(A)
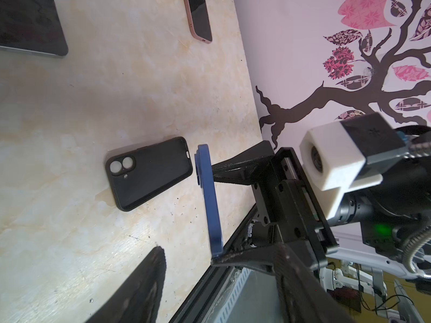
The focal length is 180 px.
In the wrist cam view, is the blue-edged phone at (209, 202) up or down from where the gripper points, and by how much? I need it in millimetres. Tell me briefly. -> The blue-edged phone at (209, 202) is 3mm up.
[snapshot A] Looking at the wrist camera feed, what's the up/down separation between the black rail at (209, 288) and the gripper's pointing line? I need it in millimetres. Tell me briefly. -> Jog 307mm down.
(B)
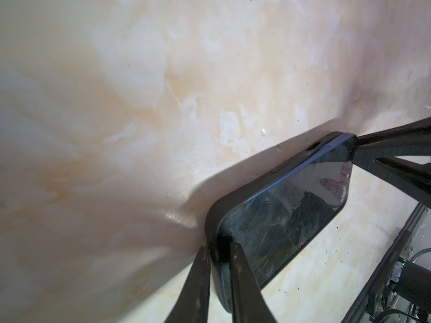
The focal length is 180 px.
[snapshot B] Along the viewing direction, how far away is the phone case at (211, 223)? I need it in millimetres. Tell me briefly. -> About 94mm.
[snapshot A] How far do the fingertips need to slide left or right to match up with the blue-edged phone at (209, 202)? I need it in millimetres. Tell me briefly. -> Close to 6mm left.
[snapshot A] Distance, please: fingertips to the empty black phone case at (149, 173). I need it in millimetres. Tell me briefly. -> 223mm away.
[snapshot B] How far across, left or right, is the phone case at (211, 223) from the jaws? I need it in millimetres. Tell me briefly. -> Estimate: 3mm left.
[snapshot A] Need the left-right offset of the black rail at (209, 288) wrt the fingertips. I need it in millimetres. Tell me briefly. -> Roughly 17mm left for the black rail at (209, 288).
